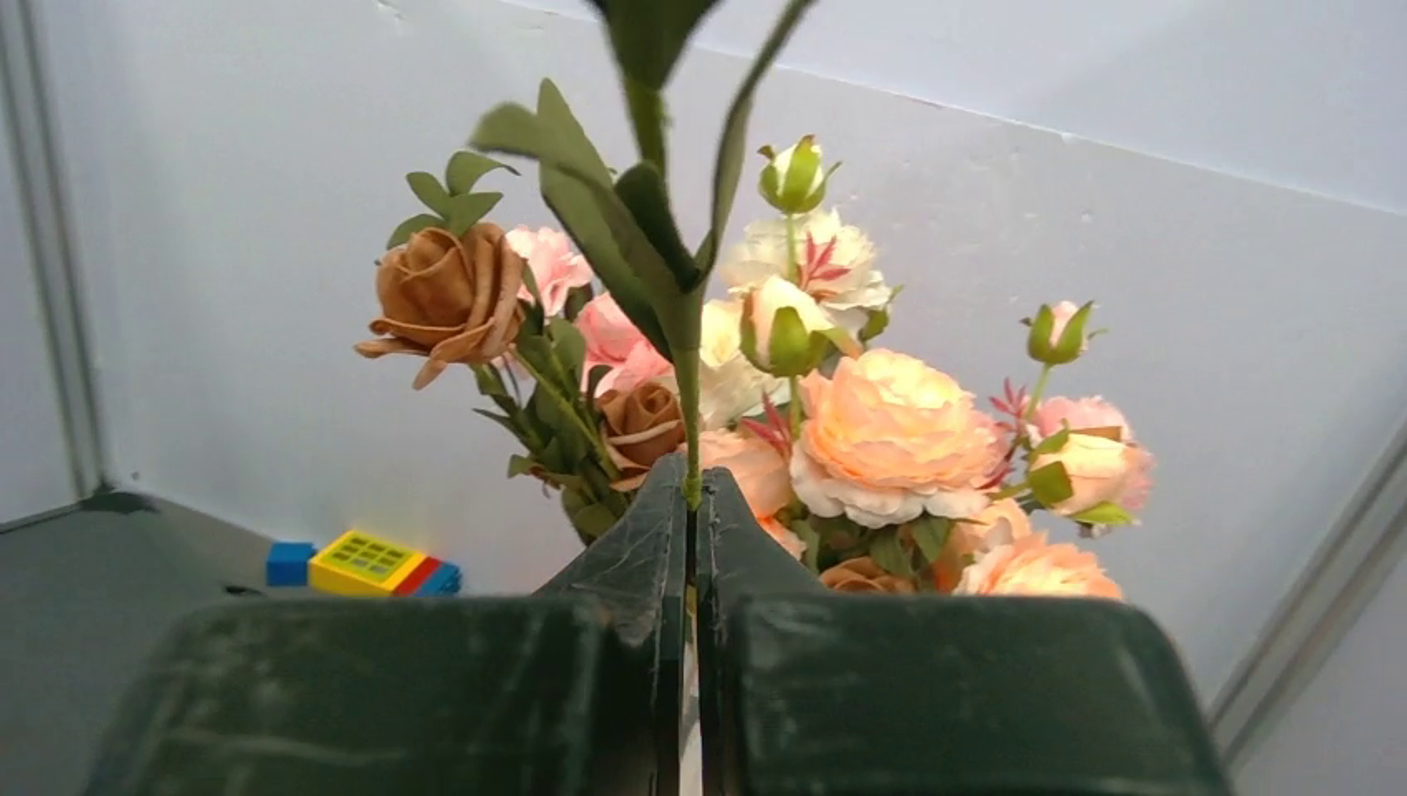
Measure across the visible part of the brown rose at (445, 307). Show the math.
Actual size ≈ 4.3 cm
Endpoints: (424, 386), (466, 232)
Size in the image = √((466 - 424)² + (386 - 232)²) = 160 px
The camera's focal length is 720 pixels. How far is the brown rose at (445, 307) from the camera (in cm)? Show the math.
Depth = focal length × actual size / size in the image = 720 × 4.3 / 160 = 19.4 cm
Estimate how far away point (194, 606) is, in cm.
56.3
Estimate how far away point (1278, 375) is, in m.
0.519
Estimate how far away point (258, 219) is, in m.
0.681
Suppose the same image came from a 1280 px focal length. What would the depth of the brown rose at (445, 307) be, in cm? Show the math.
Depth = focal length × actual size / size in the image = 1280 × 4.3 / 160 = 34.4 cm
